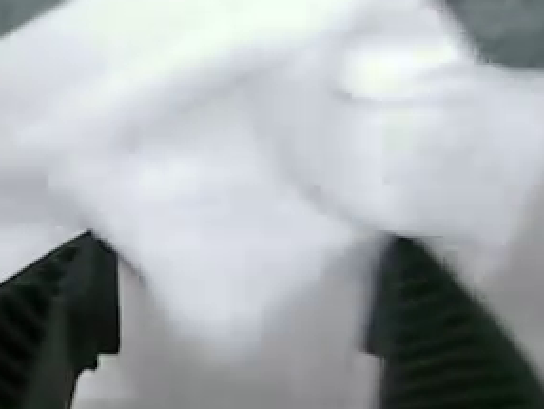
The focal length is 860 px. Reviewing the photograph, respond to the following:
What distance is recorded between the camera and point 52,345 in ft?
0.352

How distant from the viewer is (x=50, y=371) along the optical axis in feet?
0.347

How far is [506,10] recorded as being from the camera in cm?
10.9

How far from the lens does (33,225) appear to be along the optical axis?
4.81 inches

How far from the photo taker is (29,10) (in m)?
0.107

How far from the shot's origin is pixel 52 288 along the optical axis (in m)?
0.115
